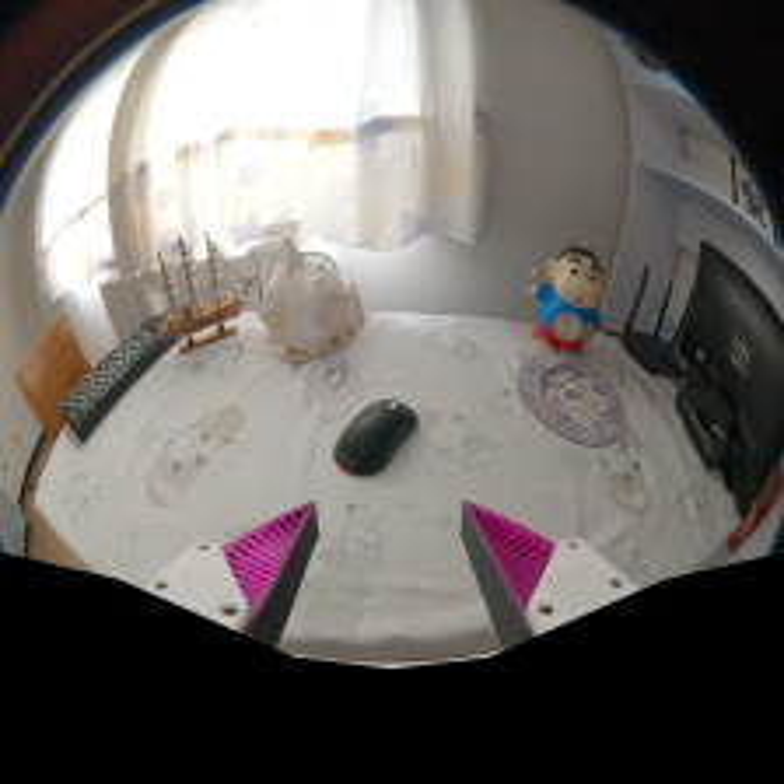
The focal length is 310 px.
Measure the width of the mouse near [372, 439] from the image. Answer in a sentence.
To grasp the mouse near [372, 439], the gripper must open about 6.1cm.
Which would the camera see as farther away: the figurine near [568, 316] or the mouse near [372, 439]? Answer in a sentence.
As for the figurine near [568, 316] and the mouse near [372, 439], the farther away is the figurine.
